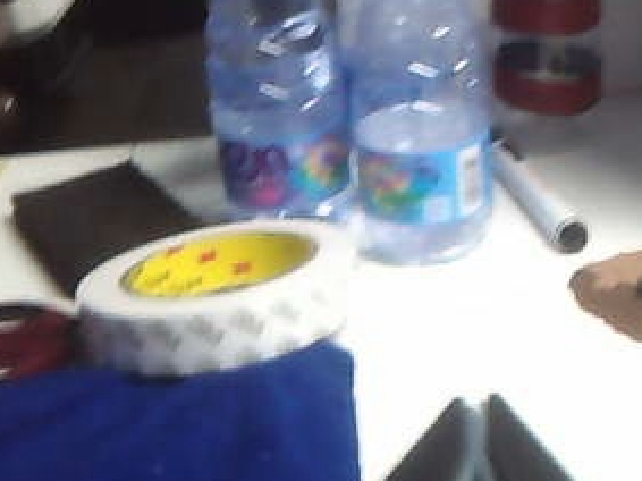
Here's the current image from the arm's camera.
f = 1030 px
Input: Depth estimate for the spot at (134, 432), please. Reply in plain English.
Output: The z-distance from the camera to the spot at (134, 432) is 0.396 meters.
Input: Between the spot at (563, 398) and the spot at (173, 173), what's closest to the camera? Reply in plain English.
Output: Of the spot at (173, 173) and the spot at (563, 398), the one nearer the lens is the spot at (563, 398).
Input: How much distance separates the camera from the spot at (134, 418)? Reply in plain English.
Output: The spot at (134, 418) lies at roughly 0.402 meters from the camera.
Input: Based on this photo, what's the distance between the spot at (563, 398) and the spot at (609, 223)? Reply in plain English.
Output: Measured in 3D, the distance from the spot at (563, 398) to the spot at (609, 223) is 0.143 meters.
Input: Can you tell how far the spot at (609, 223) is from the camera? Reply in plain English.
Output: Along the camera's viewing axis, the spot at (609, 223) is 0.516 meters out.
